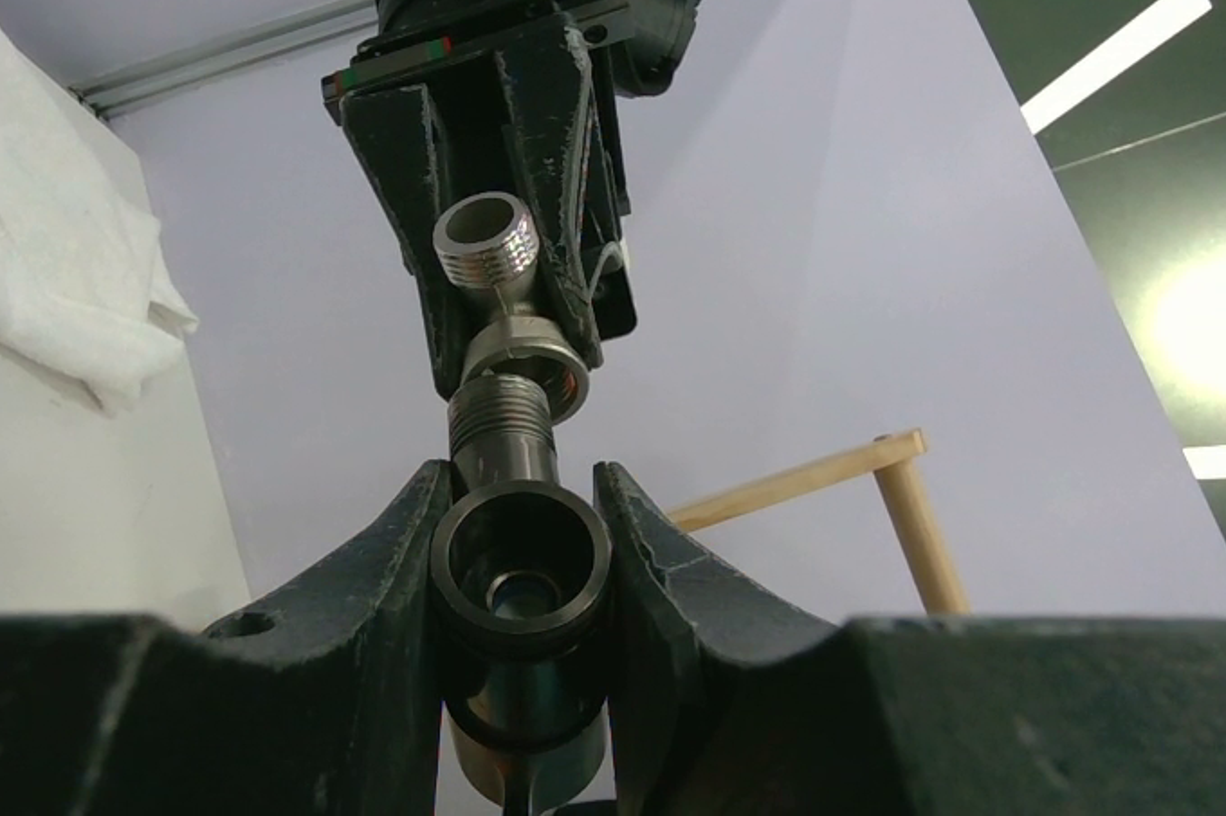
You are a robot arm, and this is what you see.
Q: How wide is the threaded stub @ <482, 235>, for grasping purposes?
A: 0.8 inches
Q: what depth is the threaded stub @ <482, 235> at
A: 6.2 inches
